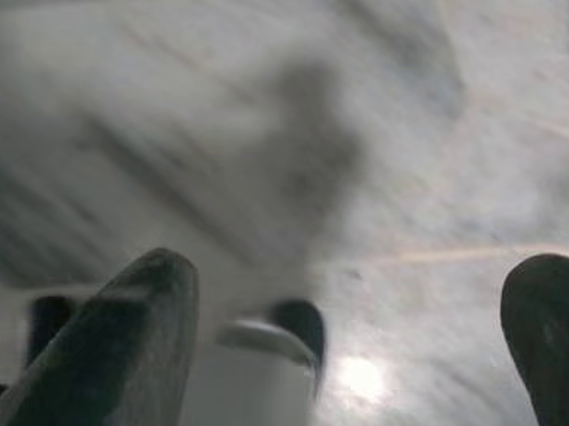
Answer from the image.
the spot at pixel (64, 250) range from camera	66.7 centimetres
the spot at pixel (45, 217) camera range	68.0 centimetres
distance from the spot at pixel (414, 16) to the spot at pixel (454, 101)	10.2 centimetres
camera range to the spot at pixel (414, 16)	64.9 centimetres
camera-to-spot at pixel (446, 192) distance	62.9 centimetres
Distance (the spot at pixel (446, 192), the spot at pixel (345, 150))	11.6 centimetres
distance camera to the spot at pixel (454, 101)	63.7 centimetres
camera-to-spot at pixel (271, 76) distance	65.5 centimetres
